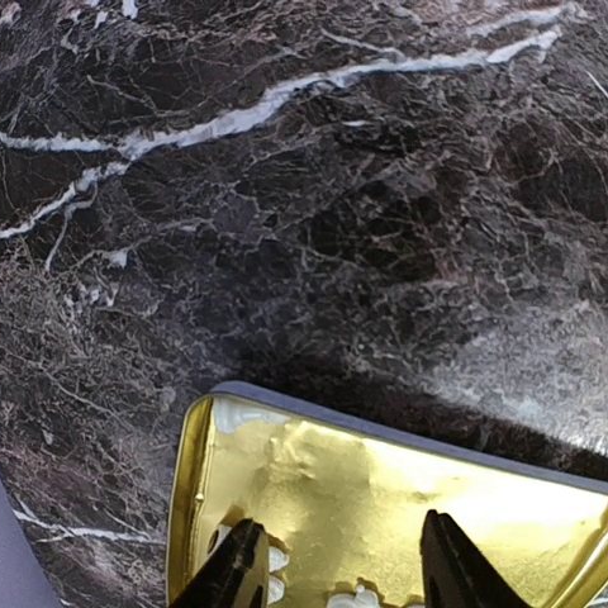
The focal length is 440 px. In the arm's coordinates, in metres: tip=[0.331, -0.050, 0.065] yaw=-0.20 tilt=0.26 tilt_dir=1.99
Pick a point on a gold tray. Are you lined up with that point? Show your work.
Gold tray: pixel (341, 488)
Going straight down, the gripper lands at: (365, 444)
Error right in the picture ~ -0.009 m
Error up in the picture ~ -0.022 m
Picture right, in the arm's axes = (cos(yaw), sin(yaw)) = (cos(-0.20), sin(-0.20)) = (0.980, -0.199)
Picture up, in the arm's axes = (-sin(yaw), cos(yaw)) = (0.199, 0.980)
Move = error right * picture right + error up * picture up = -0.009 * (0.980, -0.199) + (-0.022) * (0.199, 0.980) = (-0.013, -0.020) m
New position = tip + move = (0.331, -0.050) + (-0.013, -0.020) = (0.318, -0.070) m
Distance to move = sqrt((-0.013)**2 + (-0.020)**2) = 0.024 m
Lined up (within 0.02 m)? 0.024 >= 0.02, so no
